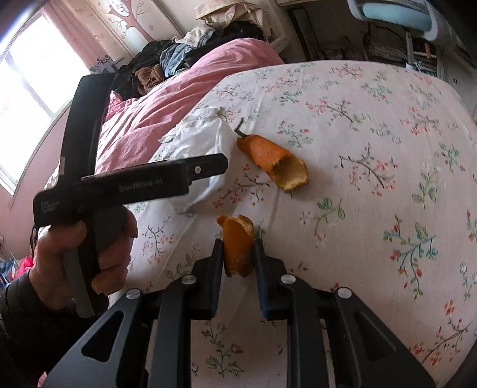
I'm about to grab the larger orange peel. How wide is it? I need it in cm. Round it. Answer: 3 centimeters.
